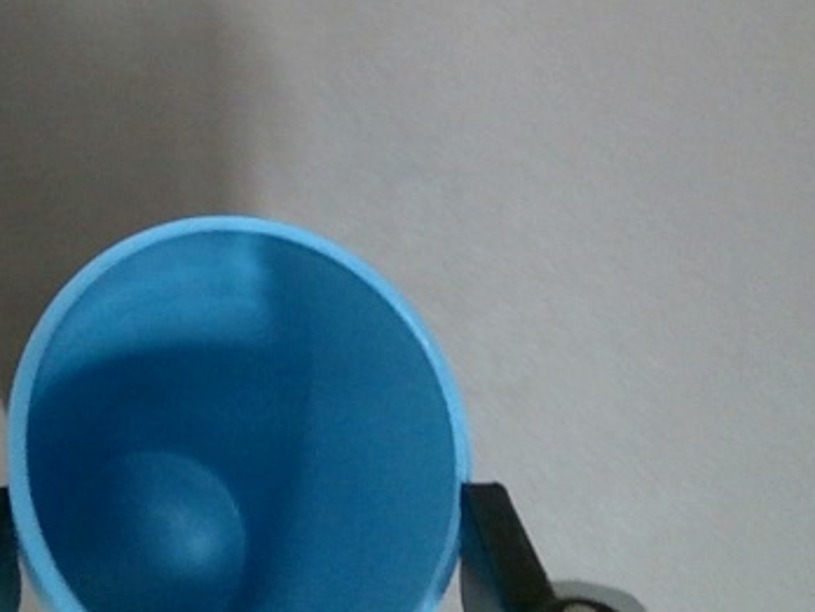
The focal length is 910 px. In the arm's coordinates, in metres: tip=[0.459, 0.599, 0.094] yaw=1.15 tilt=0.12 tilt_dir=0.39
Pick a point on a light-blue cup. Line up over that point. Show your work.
Light-blue cup: pixel (237, 449)
Spot straight below the gripper: (238, 514)
Gap right in the picture: about 0.001 m
Gap up in the picture: about -0.009 m (as if seen from straight overhead; perspective puts the point's pixel above the landing spot)
Picture right, in the arm's axes = (cos(yaw), sin(yaw)) = (cos(1.15), sin(1.15)) = (0.408, 0.913)
Picture up, in the arm's axes = (-sin(yaw), cos(yaw)) = (-0.913, 0.408)
Move = gap right * picture right + gap up * picture up = 0.001 * (0.408, 0.913) + (-0.009) * (-0.913, 0.408) = (0.009, -0.003) m
Target = tip + move = (0.459, 0.599) + (0.009, -0.003) = (0.468, 0.596) m
Length of the move = sqrt(0.009^2 + (-0.003)^2) = 0.009 m
Lined up before the move (within 0.02 m)? 0.009 < 0.02, so yes
